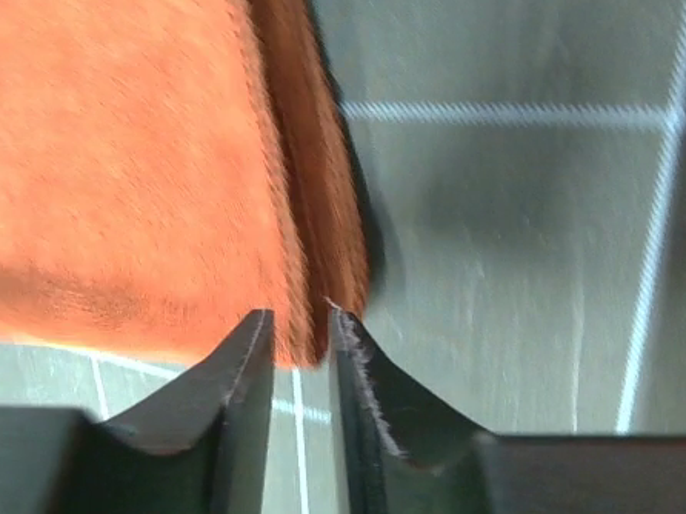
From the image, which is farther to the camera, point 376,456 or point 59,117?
point 59,117

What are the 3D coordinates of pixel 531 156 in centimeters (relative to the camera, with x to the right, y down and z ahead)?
(4.8, -2.6, 15.6)

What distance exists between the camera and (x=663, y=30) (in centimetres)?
13.5

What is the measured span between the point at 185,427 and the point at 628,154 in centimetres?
12.2

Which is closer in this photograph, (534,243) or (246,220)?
(534,243)

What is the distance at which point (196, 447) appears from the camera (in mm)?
65

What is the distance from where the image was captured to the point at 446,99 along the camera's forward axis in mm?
159

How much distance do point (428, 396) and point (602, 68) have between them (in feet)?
0.308

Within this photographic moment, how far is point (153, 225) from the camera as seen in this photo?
212 mm

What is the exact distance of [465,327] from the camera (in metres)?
0.181

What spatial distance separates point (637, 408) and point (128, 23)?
0.189 metres

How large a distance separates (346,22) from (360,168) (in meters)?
0.040

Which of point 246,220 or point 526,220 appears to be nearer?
point 526,220

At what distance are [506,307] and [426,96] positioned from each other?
2.48 inches

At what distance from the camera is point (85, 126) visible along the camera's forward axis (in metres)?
0.208

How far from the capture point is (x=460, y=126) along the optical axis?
16.0 cm

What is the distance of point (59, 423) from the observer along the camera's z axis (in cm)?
3.8

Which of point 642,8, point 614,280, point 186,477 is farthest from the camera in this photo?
point 614,280

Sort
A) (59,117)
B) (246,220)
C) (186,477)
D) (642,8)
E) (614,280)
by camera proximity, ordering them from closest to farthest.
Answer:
(186,477) → (642,8) → (614,280) → (246,220) → (59,117)

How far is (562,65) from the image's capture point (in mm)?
145

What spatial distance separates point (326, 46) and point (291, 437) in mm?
142

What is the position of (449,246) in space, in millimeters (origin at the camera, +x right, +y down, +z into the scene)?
(30, -3, 174)

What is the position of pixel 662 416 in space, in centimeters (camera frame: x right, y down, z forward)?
(8.6, 4.3, 16.7)
